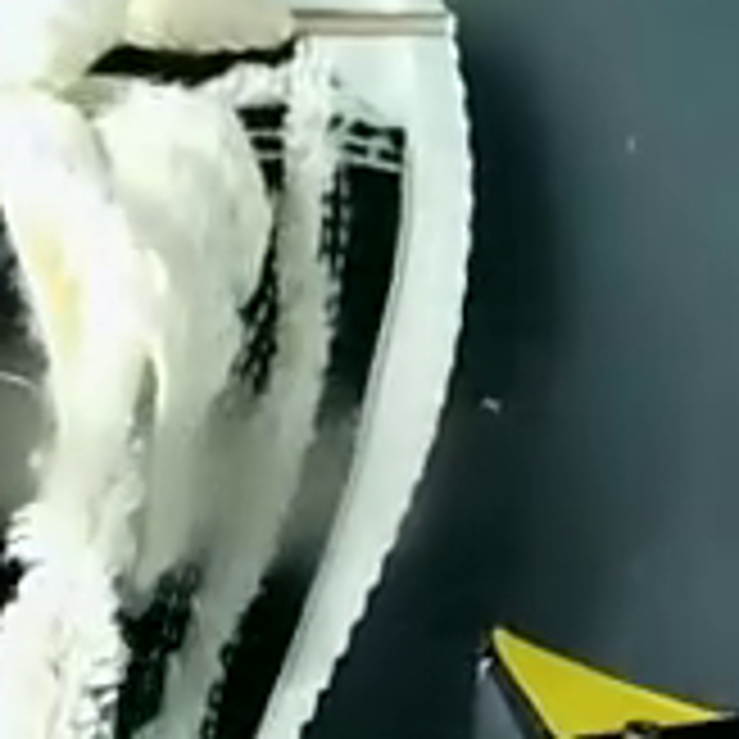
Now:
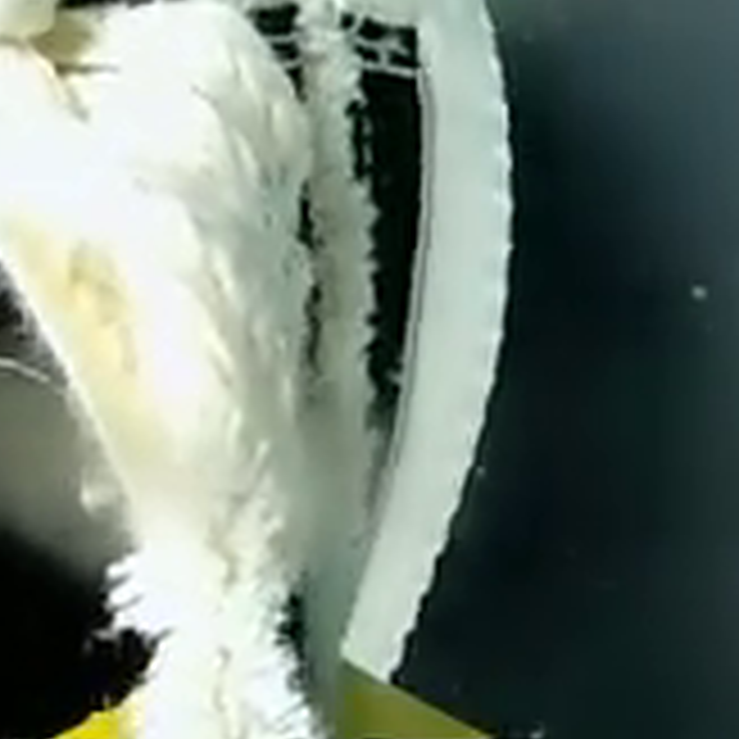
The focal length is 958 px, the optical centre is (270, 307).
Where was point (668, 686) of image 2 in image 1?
out of view
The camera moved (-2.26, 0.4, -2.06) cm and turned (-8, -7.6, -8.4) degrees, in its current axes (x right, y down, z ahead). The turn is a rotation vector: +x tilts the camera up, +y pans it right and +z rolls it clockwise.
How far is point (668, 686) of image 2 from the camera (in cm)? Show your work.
In image 1: out of view, so can't triangulate
Depth by eye ≈ 17.0 cm
